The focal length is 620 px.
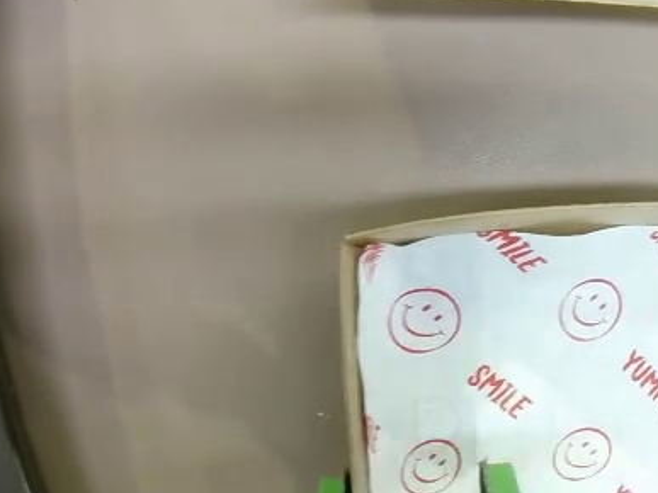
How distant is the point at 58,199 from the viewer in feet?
0.514

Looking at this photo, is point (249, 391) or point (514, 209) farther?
point (249, 391)

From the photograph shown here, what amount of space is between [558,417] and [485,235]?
0.181ft

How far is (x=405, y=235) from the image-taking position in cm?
14.0

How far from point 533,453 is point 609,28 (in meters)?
0.116

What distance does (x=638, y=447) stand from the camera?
0.505 ft

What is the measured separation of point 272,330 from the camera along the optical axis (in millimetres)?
160

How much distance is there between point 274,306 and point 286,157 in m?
0.038

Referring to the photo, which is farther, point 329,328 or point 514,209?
point 329,328

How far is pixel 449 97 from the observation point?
0.481 feet

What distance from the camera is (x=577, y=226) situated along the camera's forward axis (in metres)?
0.141

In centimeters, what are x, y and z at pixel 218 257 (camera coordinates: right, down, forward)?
(-2.8, 0.3, 15.7)

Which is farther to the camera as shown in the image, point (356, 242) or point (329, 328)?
point (329, 328)

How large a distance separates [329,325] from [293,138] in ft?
0.159

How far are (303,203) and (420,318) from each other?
0.134 ft

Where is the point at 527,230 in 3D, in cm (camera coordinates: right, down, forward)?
(4.8, -0.4, 14.3)

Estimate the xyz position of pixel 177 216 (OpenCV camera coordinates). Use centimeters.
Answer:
(-3.9, -0.8, 15.6)

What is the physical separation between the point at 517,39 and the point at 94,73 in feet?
0.353

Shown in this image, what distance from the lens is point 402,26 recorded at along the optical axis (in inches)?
5.68

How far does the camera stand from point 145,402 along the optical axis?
166 mm

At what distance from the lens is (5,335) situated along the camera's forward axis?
0.538 feet
